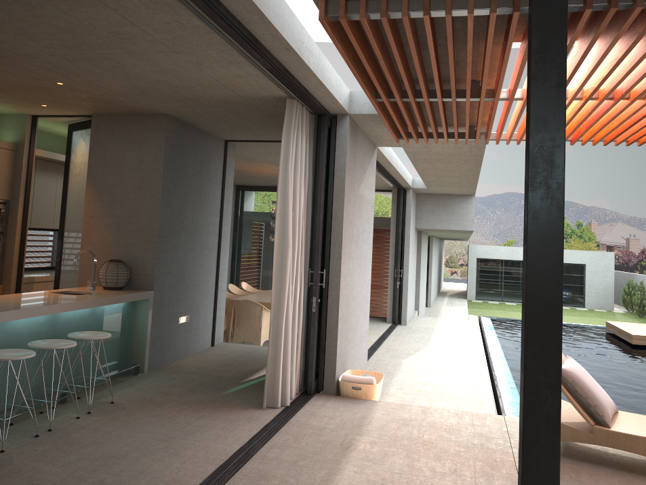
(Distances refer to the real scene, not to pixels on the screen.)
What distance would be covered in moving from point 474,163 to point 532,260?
7906mm

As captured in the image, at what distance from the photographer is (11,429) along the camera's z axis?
472 cm

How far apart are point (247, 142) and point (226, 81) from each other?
3494mm

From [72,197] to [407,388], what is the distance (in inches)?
199

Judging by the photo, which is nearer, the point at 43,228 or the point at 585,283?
the point at 43,228

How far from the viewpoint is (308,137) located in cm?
627

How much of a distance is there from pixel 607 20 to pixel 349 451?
348 cm

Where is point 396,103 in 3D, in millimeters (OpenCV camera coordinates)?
(726, -1362, 5794)

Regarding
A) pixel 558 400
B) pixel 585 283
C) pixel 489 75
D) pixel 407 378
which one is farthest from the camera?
pixel 585 283

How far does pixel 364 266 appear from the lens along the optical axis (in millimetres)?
7890

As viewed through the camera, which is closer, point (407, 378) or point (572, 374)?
point (572, 374)

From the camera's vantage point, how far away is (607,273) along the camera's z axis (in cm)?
2934

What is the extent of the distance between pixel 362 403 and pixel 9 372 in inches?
127

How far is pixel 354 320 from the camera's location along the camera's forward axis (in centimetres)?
733

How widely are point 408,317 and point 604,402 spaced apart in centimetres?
993

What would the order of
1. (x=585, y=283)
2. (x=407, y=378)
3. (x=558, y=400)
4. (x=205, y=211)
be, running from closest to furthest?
(x=558, y=400), (x=205, y=211), (x=407, y=378), (x=585, y=283)

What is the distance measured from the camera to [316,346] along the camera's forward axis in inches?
250

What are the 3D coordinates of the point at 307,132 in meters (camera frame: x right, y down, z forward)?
(-0.16, -1.16, 6.27)

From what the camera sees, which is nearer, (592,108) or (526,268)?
(526,268)

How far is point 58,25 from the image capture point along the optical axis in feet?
13.1

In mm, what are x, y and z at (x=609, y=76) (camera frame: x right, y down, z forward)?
(2075, -1195, 4277)

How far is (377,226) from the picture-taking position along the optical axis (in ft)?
54.7

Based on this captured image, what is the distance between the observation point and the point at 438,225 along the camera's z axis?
51.4 ft
